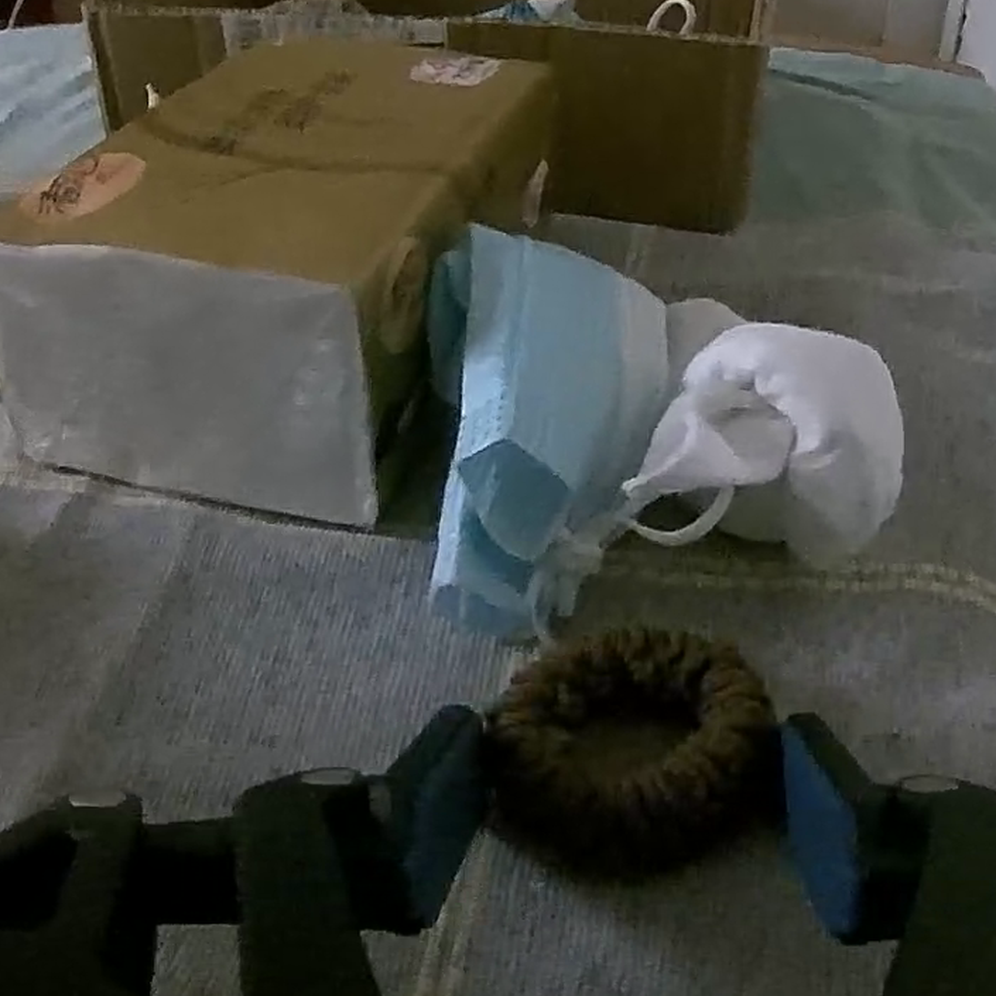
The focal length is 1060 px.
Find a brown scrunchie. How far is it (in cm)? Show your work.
Location: (622, 748)
Edge pixels: (616, 627), (653, 876)
Size in the image = sqrt((653 - 616)^2 + (876 - 627)^2) = 252 px
True size ≈ 3.8 cm
Depth = focal length * true size / size in the image = 1060 * 3.8 / 252 = 16.0 cm
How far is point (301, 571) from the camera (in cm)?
20.0
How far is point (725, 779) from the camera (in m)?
0.144
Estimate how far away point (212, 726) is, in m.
0.171
